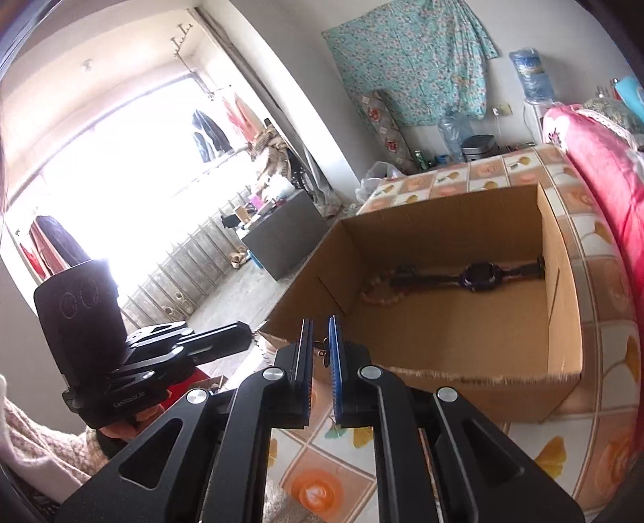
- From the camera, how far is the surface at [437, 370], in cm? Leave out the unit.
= 23
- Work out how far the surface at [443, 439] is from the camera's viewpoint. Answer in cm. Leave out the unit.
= 5
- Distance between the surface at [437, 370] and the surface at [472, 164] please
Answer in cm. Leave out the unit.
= 57
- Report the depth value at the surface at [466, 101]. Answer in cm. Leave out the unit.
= 135
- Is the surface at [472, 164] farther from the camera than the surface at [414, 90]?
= No.
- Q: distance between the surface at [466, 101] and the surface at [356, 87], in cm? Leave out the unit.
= 95
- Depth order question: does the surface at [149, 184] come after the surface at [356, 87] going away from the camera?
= Yes.
